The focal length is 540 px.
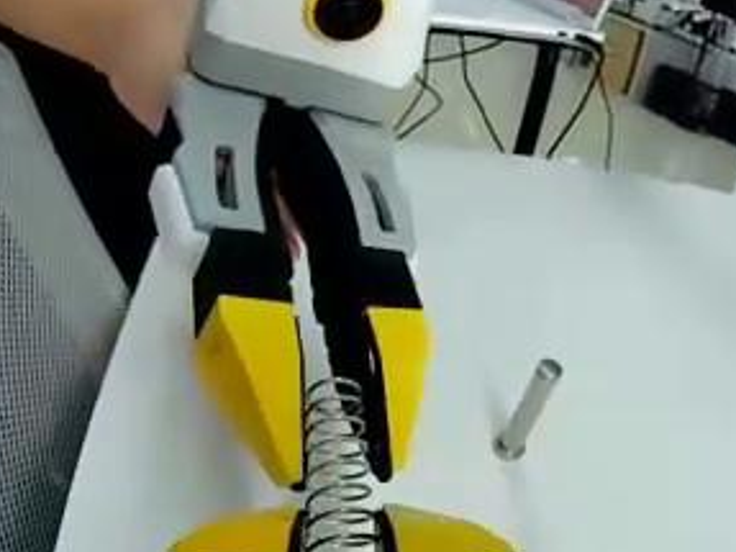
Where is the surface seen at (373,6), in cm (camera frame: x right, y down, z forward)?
(0.3, -8.4, 15.6)

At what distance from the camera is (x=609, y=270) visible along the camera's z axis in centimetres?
44.8

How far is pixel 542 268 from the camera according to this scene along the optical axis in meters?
0.427

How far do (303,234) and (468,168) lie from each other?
0.429m

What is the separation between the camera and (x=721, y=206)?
66.0 cm

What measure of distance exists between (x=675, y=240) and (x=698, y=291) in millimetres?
103

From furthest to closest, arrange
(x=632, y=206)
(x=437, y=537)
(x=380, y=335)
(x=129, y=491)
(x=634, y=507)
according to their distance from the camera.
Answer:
1. (x=632, y=206)
2. (x=634, y=507)
3. (x=129, y=491)
4. (x=380, y=335)
5. (x=437, y=537)

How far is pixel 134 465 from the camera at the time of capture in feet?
0.704

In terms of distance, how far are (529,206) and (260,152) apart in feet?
1.328

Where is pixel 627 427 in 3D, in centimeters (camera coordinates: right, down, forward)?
(15.4, 8.7, 28.6)

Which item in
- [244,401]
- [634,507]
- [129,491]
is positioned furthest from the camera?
[634,507]

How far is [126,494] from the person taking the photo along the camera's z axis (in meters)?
0.201

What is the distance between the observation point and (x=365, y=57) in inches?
6.67

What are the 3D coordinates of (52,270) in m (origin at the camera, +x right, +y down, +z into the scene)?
(-0.164, -0.004, 0.251)

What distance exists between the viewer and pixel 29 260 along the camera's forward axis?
233 mm

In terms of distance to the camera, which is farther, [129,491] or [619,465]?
[619,465]

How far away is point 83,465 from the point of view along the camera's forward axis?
0.208m

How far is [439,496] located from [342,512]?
4.75 inches

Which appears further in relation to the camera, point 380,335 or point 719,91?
point 719,91

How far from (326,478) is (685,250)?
537 millimetres

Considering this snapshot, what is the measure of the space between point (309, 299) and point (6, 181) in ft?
0.638

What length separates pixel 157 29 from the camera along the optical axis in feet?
0.679

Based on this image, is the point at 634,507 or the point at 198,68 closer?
the point at 198,68
